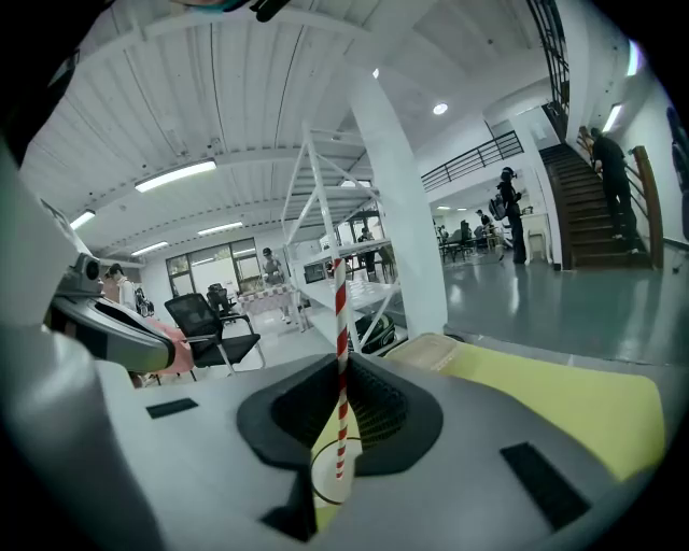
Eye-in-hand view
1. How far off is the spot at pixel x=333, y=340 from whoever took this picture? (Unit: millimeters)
Somewhere near 1676 mm.
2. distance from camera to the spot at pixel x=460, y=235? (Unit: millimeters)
It's 3536 mm away.
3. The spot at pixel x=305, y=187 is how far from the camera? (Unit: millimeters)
1750 mm.
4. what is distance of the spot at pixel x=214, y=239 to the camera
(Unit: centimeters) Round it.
Roughly 420 cm.
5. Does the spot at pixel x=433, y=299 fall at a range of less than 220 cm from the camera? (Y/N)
Y
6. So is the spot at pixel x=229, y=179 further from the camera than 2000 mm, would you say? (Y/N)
Y
